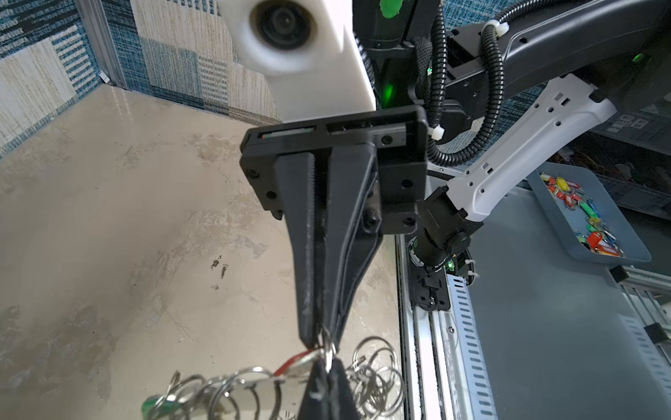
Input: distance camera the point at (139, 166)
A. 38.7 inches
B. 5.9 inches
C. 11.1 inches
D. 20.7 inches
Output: D.
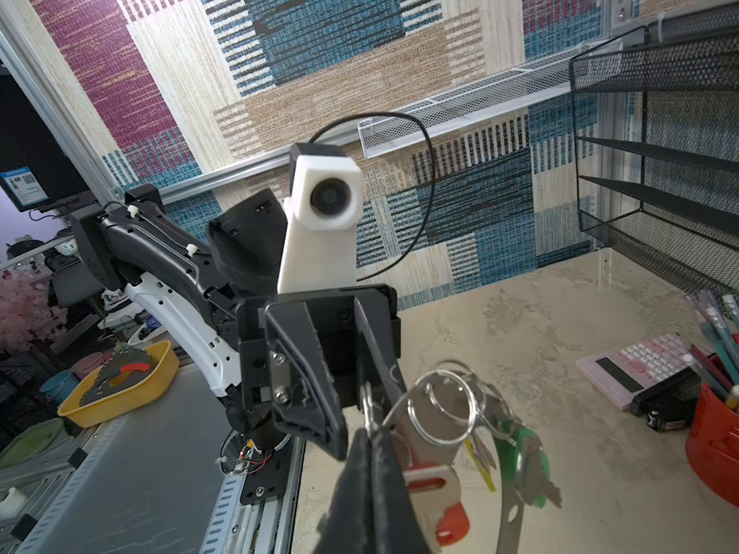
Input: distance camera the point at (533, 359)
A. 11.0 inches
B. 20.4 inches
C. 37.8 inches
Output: B.
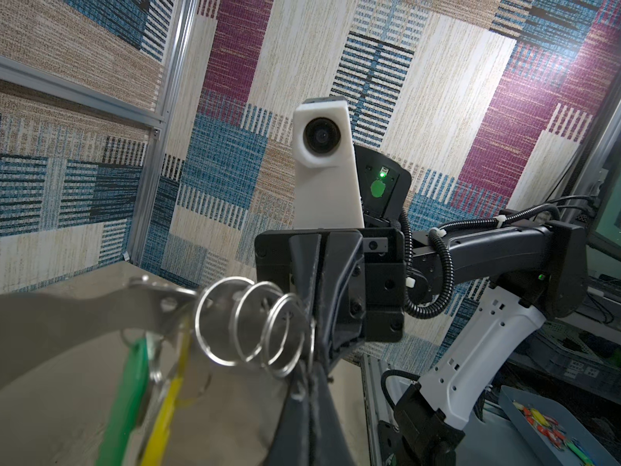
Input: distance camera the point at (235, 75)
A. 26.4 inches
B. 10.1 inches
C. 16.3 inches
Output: A.
